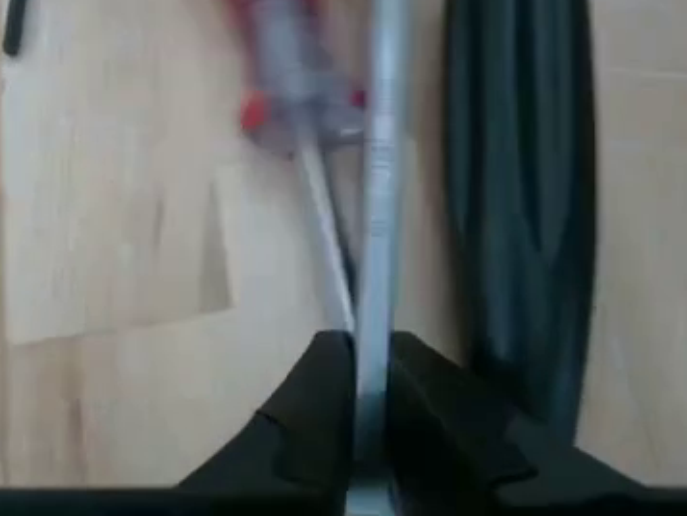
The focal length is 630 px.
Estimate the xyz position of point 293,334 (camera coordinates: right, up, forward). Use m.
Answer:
(-0.011, -0.016, 0.133)

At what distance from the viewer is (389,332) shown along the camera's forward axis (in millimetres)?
105

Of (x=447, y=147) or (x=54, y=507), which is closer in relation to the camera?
(x=54, y=507)

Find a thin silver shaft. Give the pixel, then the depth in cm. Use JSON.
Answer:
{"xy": [376, 135], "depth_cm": 12.3}

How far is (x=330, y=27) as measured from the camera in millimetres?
146

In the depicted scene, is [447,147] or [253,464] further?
[447,147]

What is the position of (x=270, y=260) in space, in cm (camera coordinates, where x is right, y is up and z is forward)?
(-1.6, -0.1, 13.7)

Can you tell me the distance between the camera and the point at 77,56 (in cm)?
15.0

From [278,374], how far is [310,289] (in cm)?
1.9

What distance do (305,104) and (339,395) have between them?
6.6 cm

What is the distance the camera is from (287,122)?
12.8 cm

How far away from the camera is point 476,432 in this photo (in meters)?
0.070

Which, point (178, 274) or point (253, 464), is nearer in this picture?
point (253, 464)

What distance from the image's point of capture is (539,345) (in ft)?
0.361

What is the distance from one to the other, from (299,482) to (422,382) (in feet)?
0.098

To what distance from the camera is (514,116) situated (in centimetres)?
11.6

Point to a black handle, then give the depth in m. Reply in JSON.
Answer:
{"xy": [518, 156], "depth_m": 0.115}

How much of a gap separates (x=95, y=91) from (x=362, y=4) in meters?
0.068

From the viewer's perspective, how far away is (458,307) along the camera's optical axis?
5.13 inches
